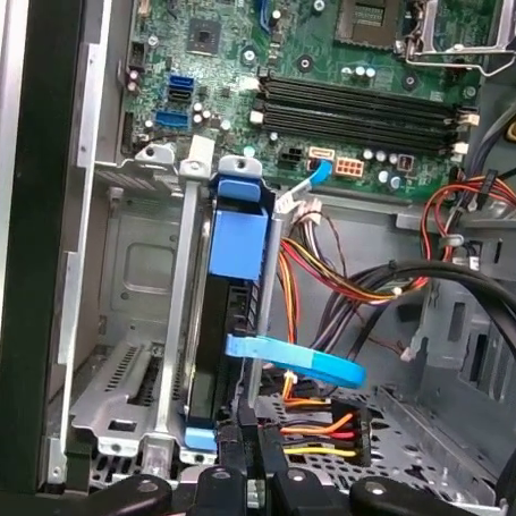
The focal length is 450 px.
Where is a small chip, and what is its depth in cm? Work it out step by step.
Pixel: (205, 33)
Edges: (189, 35), (219, 38)
Apparent size = sqrt((219 - 189)^2 + (38 - 35)^2) = 30 px
Real size ≈ 2.1 cm
Depth = focal length * real size / apparent size = 450 * 2.1 / 30 = 31.5 cm
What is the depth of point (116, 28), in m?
0.272
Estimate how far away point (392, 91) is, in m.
0.315
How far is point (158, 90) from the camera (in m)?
0.309
